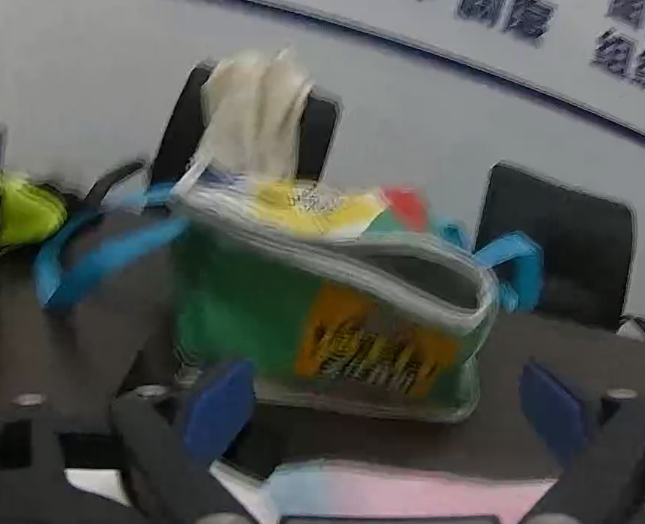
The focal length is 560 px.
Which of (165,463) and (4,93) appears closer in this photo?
(165,463)

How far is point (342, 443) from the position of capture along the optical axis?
1.410 ft

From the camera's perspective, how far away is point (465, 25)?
7.157ft

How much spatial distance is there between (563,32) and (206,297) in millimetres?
2324

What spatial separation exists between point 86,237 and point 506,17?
6.944 feet

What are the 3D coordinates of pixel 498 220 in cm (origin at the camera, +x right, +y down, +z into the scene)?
(47.4, -10.9, 146.5)

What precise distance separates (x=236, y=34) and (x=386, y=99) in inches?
27.41

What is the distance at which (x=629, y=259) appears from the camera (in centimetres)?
144.3

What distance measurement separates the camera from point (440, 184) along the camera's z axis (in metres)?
2.403

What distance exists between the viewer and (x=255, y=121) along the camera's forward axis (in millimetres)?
1504

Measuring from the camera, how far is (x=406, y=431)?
18.41 inches

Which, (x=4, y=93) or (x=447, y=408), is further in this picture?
(x=4, y=93)

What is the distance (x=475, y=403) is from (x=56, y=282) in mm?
426

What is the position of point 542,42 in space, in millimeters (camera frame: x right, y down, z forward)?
(948, -964, 2192)

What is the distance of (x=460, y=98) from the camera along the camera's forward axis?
89.95 inches

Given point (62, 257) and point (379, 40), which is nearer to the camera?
point (62, 257)

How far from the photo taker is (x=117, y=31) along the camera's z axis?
217.5 cm

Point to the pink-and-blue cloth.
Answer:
(391, 490)
